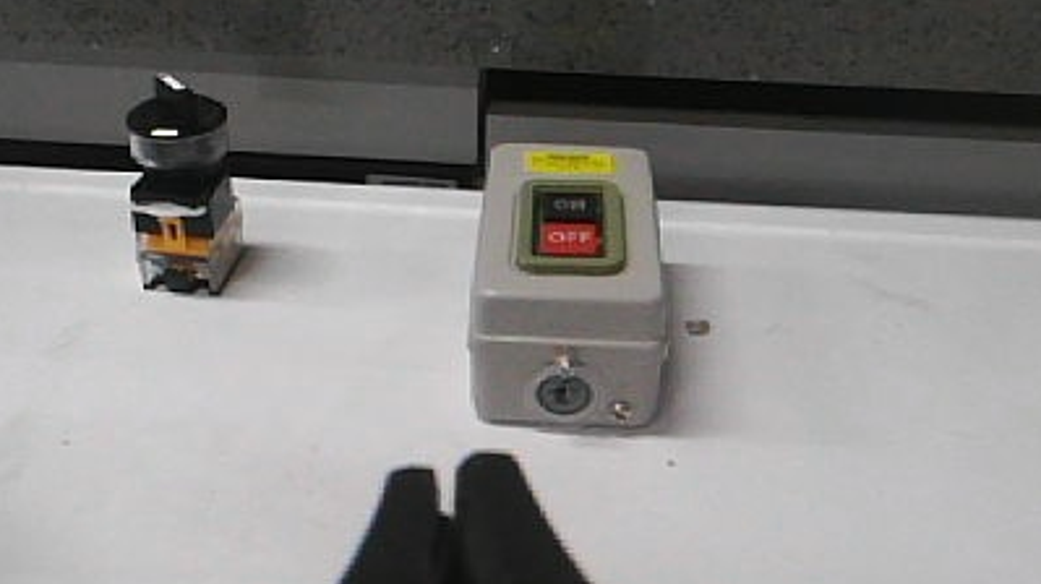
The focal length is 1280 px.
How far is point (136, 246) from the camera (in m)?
0.453
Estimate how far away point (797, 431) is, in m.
0.394
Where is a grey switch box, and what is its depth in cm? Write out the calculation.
Location: (567, 337)
Edge pixels: (473, 285), (663, 285)
Size in the image = 663 - 473 = 190 px
True size ≈ 5.6 cm
Depth = focal length × true size / size in the image = 1280 × 5.6 / 190 = 37.7 cm
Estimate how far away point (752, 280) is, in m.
0.470
